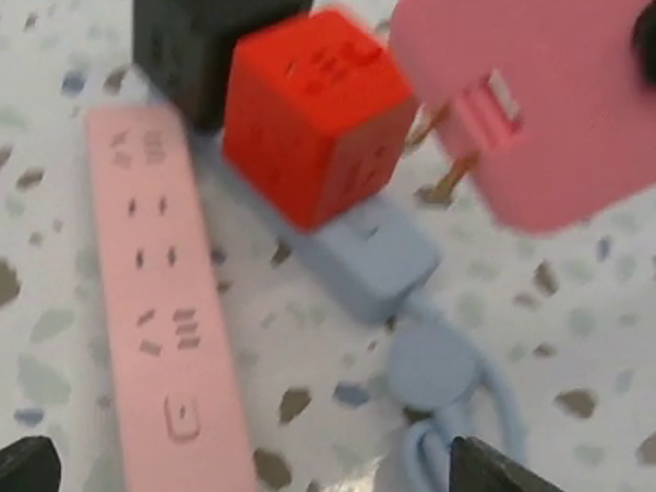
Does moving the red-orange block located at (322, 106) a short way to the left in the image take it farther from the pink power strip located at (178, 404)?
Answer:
no
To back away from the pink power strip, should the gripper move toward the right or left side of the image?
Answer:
right
